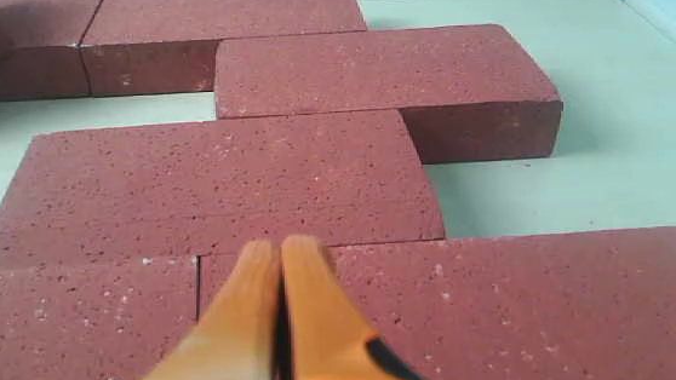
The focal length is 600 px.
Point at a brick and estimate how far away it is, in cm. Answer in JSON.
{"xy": [475, 101], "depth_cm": 40.2}
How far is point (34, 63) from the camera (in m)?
0.499
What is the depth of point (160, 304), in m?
0.266
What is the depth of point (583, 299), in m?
0.262
